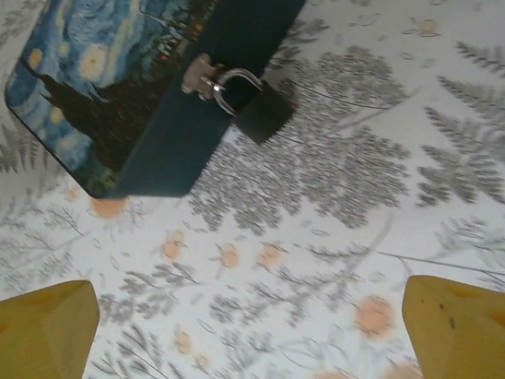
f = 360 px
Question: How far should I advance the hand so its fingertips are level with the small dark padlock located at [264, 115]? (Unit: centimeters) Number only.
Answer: 13.5

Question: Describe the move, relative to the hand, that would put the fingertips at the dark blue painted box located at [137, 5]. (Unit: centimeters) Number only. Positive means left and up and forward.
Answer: 5.9, 6.4, 14.4

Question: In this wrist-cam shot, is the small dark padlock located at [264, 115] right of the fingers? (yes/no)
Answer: yes

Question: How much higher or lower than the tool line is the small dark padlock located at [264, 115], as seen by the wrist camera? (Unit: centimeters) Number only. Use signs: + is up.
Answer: 0.3

